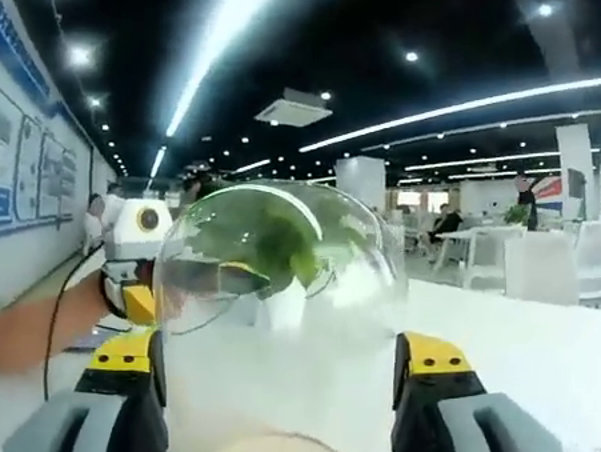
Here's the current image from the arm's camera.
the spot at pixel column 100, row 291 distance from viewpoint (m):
0.27
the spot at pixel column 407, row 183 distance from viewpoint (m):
5.34
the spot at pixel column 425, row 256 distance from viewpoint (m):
4.84
